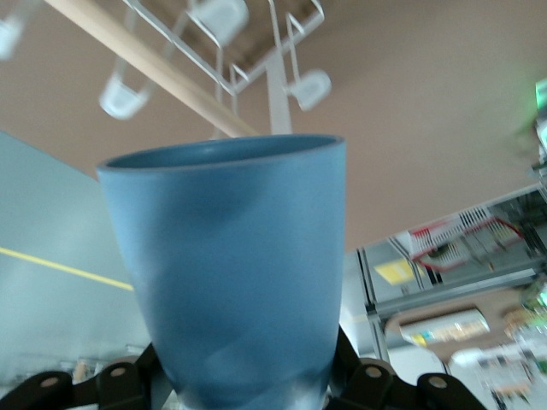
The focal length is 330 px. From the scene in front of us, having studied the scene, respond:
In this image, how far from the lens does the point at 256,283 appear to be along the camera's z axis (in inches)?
3.43

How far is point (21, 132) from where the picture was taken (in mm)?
413

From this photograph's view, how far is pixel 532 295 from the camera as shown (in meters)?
1.062

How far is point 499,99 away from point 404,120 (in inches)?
4.69

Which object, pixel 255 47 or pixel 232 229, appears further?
pixel 255 47

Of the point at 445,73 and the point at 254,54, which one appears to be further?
the point at 445,73

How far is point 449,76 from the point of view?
15.39 inches

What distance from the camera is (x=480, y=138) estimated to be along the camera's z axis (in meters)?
0.482

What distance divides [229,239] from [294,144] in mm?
56

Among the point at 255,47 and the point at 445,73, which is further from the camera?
the point at 445,73

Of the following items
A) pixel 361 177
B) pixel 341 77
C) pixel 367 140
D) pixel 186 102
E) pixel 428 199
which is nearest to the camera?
pixel 186 102

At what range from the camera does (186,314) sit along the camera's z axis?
9.2 cm

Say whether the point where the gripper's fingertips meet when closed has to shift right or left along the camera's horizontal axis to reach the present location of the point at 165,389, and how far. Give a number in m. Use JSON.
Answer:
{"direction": "left", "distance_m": 0.033}

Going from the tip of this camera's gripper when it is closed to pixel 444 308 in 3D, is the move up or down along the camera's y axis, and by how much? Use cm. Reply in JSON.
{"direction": "down", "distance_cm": 30.0}

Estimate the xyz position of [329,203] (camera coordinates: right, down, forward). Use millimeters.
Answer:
(15, -1, 91)

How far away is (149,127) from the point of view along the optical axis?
0.423m

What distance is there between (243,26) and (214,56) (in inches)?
1.71

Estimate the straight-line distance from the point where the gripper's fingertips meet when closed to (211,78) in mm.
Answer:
296

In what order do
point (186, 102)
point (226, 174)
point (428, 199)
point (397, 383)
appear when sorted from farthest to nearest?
point (428, 199)
point (186, 102)
point (397, 383)
point (226, 174)

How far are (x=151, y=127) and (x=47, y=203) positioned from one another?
1.781 meters

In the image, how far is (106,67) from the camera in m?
0.350

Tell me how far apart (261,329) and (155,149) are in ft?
0.249

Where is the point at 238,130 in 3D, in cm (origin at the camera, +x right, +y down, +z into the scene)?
(-2.4, -5.1, 21.4)

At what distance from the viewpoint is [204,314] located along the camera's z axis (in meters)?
0.090

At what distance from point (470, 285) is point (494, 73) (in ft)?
2.994

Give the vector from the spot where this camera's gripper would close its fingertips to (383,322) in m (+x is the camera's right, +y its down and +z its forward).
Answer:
(0.424, 0.377, 1.109)

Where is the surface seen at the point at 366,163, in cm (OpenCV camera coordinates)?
(14.0, -7.0, 51.4)
